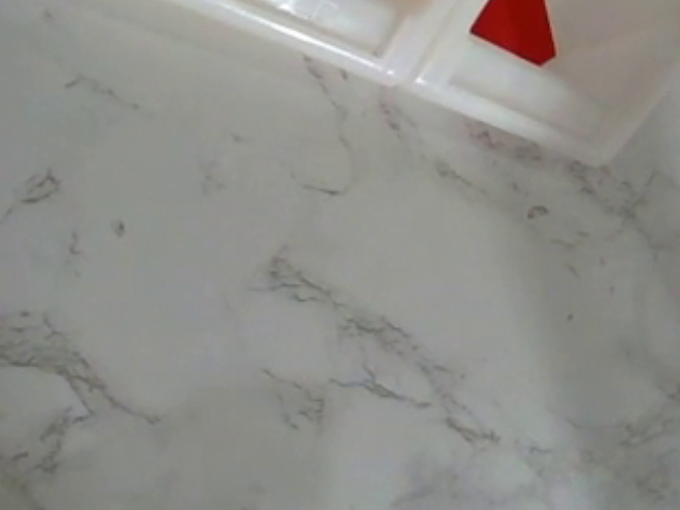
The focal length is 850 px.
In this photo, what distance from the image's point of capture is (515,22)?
1.193ft

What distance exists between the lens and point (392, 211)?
336mm

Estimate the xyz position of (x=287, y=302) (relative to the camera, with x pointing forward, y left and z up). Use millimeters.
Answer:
(300, 18, -17)

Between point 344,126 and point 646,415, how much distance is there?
21.1 centimetres

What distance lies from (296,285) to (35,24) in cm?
12.2

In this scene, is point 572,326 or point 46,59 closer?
point 46,59

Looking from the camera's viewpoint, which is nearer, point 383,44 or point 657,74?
point 383,44

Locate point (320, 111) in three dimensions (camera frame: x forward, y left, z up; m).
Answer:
(0.323, 0.007, 0.055)

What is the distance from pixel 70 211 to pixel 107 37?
6.1cm

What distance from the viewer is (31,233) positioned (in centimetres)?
24.9

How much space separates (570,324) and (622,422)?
55mm

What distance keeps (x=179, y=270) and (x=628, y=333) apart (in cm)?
24.0

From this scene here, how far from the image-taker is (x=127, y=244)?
10.52 inches

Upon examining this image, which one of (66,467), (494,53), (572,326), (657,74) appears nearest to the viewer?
(66,467)

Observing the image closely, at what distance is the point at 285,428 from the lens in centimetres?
29.0

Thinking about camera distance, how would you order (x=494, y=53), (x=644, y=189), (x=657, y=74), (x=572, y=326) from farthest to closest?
(x=644, y=189) > (x=572, y=326) > (x=657, y=74) > (x=494, y=53)

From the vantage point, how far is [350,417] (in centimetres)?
30.7

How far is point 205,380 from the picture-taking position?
0.275 metres

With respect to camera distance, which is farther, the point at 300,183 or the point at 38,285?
the point at 300,183

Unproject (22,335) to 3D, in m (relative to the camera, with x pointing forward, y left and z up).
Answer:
(0.243, 0.091, -0.023)

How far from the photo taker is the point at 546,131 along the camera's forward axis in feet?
1.161

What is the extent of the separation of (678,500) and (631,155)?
0.175 meters

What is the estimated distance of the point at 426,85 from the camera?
315mm
